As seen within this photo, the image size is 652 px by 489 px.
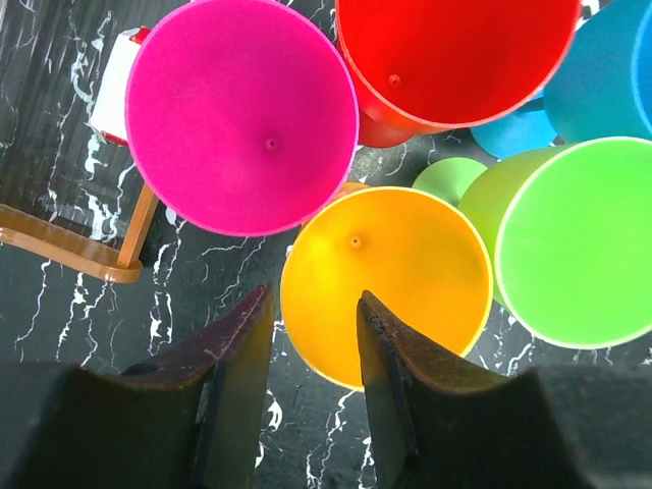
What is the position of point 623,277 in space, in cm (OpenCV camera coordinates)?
(13.2, 1.3, 17.1)

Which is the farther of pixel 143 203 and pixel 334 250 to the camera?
pixel 143 203

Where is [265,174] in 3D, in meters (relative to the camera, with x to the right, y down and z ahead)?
(-0.029, -0.040, 0.221)

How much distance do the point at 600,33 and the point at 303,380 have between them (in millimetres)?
298

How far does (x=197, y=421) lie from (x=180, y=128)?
140 millimetres

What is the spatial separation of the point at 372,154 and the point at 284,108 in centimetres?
11.1

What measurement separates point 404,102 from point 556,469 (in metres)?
0.228

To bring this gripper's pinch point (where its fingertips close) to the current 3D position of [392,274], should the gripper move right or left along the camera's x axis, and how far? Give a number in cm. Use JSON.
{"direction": "right", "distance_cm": 4.4}

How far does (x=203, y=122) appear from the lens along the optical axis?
0.616 ft

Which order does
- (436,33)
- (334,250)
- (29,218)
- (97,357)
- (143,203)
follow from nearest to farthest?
(436,33) < (334,250) < (143,203) < (29,218) < (97,357)

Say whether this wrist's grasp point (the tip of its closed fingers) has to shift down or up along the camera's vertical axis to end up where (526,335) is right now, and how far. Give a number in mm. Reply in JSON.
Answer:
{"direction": "down", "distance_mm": 56}

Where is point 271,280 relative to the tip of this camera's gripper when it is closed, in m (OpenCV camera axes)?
(-0.036, 0.008, 0.172)

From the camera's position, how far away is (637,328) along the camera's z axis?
0.513 feet

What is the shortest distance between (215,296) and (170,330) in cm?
4.8

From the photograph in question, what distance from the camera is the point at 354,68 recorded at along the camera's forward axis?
0.136 m

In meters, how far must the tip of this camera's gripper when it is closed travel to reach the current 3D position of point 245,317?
0.043

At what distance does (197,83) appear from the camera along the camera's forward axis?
16.7cm

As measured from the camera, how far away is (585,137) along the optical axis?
6.96 inches

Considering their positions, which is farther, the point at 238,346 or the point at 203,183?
the point at 203,183

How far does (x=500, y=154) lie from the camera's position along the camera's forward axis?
0.995ft

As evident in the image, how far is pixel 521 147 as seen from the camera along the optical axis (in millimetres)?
303

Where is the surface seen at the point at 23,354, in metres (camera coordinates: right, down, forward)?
(-0.248, 0.090, 0.332)

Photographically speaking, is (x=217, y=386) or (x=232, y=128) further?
(x=232, y=128)

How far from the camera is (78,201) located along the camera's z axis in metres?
0.306

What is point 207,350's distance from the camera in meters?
0.086

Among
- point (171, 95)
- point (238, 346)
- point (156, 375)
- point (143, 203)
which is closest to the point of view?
point (156, 375)

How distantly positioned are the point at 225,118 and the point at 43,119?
0.179m
